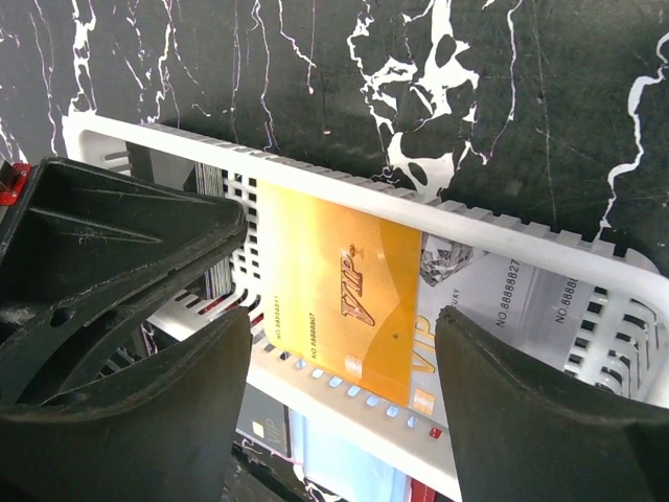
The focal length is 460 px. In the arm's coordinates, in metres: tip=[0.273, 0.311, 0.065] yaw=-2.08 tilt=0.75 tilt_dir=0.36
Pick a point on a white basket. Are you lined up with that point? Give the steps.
White basket: at (644, 371)
Where the gripper would land if it went straight down: (381, 284)
Offset right in the image ≈ 0.085 m
Offset up in the image ≈ -0.005 m
Image right, in the arm's axes = (cos(yaw), sin(yaw)) = (cos(-2.08), sin(-2.08)) = (-0.487, -0.873)
Image up, in the arm's axes = (-sin(yaw), cos(yaw)) = (0.873, -0.487)
Move = offset right * image right + offset up * image up = 0.085 * (-0.487, -0.873) + (-0.005) * (0.873, -0.487) = (-0.046, -0.072) m
New position = tip + move = (0.273, 0.311) + (-0.046, -0.072) = (0.227, 0.239) m
Length of the move = sqrt((-0.046)^2 + (-0.072)^2) = 0.085 m
Lined up (within 0.02 m)? 0.085 >= 0.02, so no
